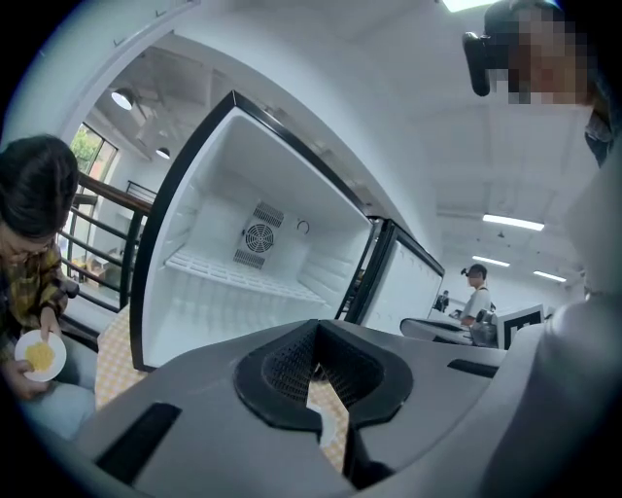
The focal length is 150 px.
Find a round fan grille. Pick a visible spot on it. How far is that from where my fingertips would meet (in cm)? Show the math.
Where the fingertips would meet: pixel (323, 315), depth ≈ 11.0 cm
Round fan grille: pixel (259, 239), depth ≈ 40.0 cm
Ahead = object depth - fingertip depth = 40.0 - 11.0 = 29.0 cm
Right of the fingertips ≈ -16.0 cm
Down from the fingertips ≈ -7.7 cm
Total distance = √(ahead² + right² + down²) = √(29.0² + (-16.0)² + (-7.7)²) = 34.0 cm
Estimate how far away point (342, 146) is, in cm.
127.8
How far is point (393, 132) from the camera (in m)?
1.638
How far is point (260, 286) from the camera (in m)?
0.274
